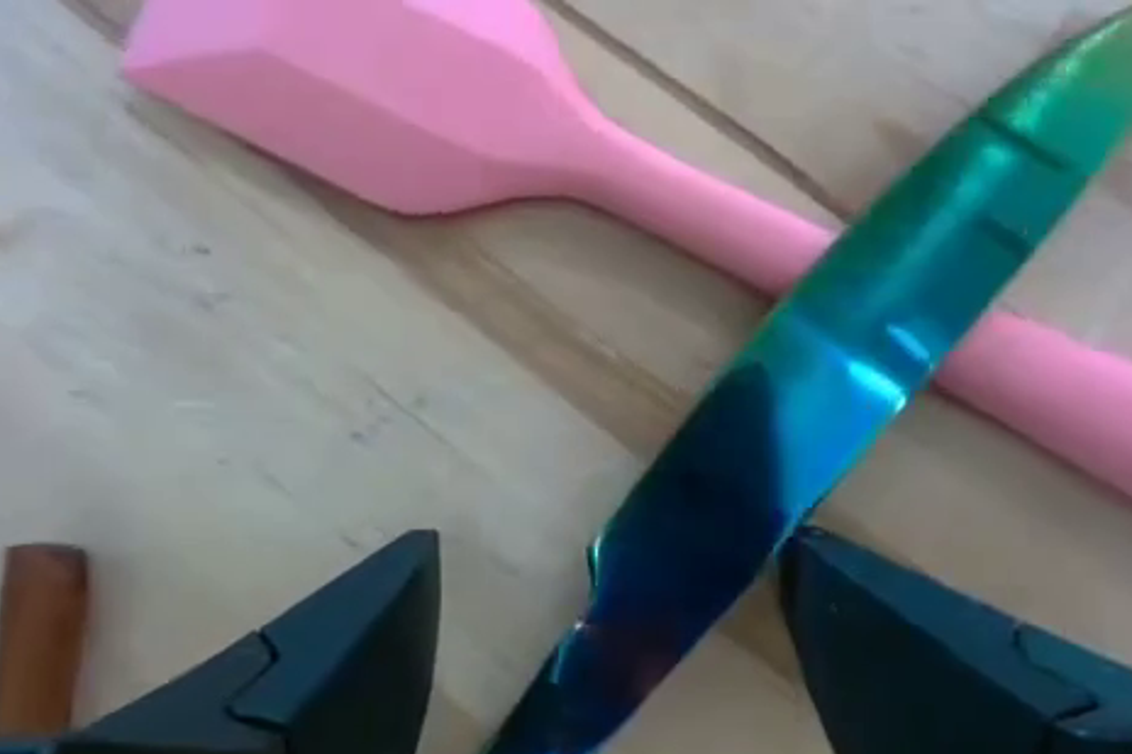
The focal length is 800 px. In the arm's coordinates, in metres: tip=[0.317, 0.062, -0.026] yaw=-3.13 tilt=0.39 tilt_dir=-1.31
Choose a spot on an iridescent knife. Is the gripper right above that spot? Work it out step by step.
Iridescent knife: at (755, 464)
Going straight down, the gripper lands at: (631, 568)
Gap right in the picture ≈ 0.013 m
Gap up in the picture ≈ 0.015 m
Picture right, in the arm's axes = (cos(yaw), sin(yaw)) = (cos(-3.13), sin(-3.13)) = (-1.000, -0.012)
Picture up, in the arm's axes = (-sin(yaw), cos(yaw)) = (0.012, -1.000)
Move = gap right × picture right + gap up × picture up = 0.013 × (-1.000, -0.012) + 0.015 × (0.012, -1.000) = (-0.013, -0.015) m
New position = tip + move = (0.317, 0.062) + (-0.013, -0.015) = (0.304, 0.047) m
Length of the move = √((-0.013)² + (-0.015)²) = 0.01985 m
Lined up (within 0.02 m)? 0.01985 < 0.02, so yes
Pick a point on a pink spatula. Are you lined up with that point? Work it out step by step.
Pink spatula: at (413, 89)
Going straight down, the gripper lands at: (631, 568)
Gap right in the picture ≈ -0.026 m
Gap up in the picture ≈ 0.059 m
Picture right, in the arm's axes = (cos(yaw), sin(yaw)) = (cos(-3.13), sin(-3.13)) = (-1.000, -0.012)
Picture up, in the arm's axes = (-sin(yaw), cos(yaw)) = (0.012, -1.000)
Move = gap right × picture right + gap up × picture up = -0.026 × (-1.000, -0.012) + 0.059 × (0.012, -1.000) = (0.027, -0.059) m
New position = tip + move = (0.317, 0.062) + (0.027, -0.059) = (0.344, 0.003) m
Length of the move = √(0.027² + (-0.059)²) = 0.065 m
Lined up (within 0.02 m)? 0.065 ≥ 0.02, so no
